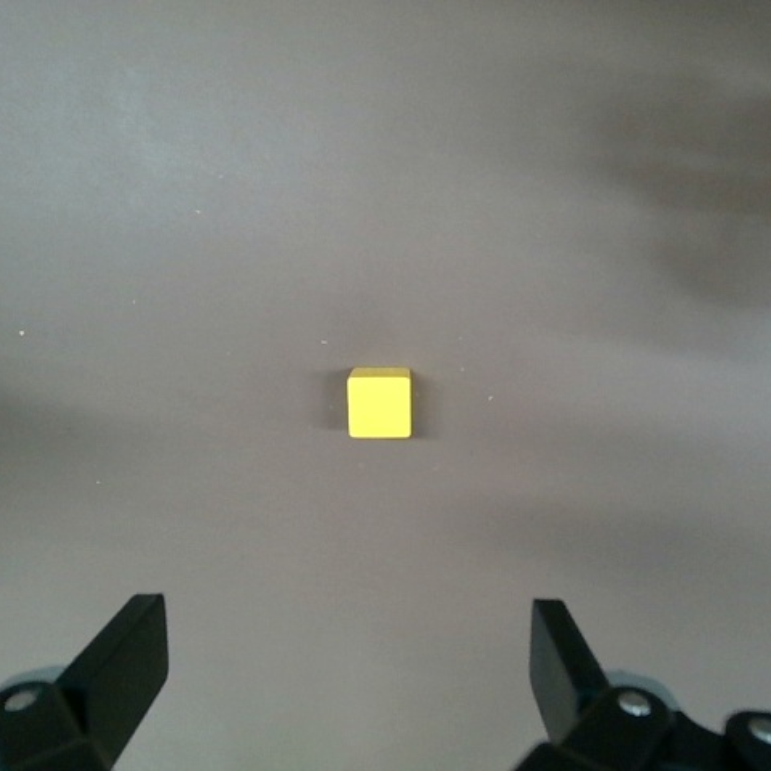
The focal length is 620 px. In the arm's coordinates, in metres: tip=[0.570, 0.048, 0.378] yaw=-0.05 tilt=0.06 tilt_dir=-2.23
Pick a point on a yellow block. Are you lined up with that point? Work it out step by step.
Yellow block: pixel (376, 389)
Spot straight below the gripper: (393, 394)
Gap right in the picture ≈ -0.013 m
Gap up in the picture ≈ 0.003 m
Picture right, in the arm's axes = (cos(yaw), sin(yaw)) = (cos(-0.05), sin(-0.05)) = (0.999, -0.050)
Picture up, in the arm's axes = (-sin(yaw), cos(yaw)) = (0.050, 0.999)
Move = gap right × picture right + gap up × picture up = -0.013 × (0.999, -0.050) + 0.003 × (0.050, 0.999) = (-0.013, 0.004) m
Target = tip + move = (0.570, 0.048) + (-0.013, 0.004) = (0.557, 0.052) m
Length of the move = √((-0.013)² + 0.004²) = 0.014 m
Lined up (within 0.02 m)? 0.014 < 0.02, so yes
